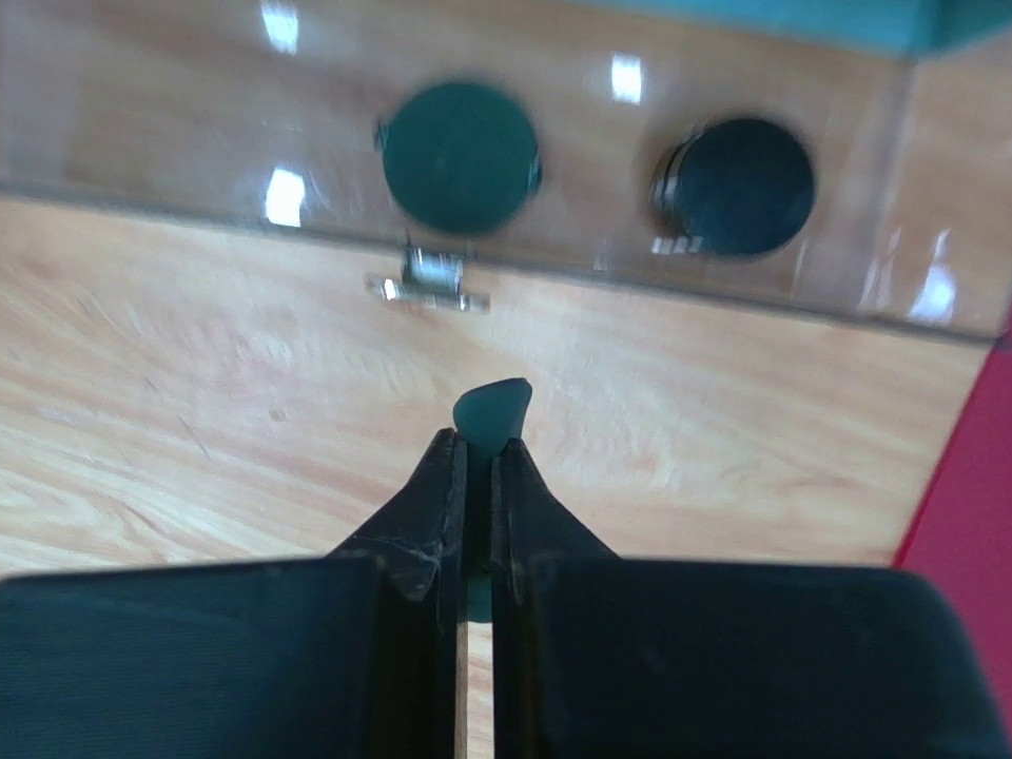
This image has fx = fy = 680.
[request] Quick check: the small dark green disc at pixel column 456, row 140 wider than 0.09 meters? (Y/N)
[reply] N
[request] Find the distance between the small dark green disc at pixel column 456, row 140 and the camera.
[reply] 0.229 meters
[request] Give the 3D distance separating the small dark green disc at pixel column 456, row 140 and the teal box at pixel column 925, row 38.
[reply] 0.170 meters
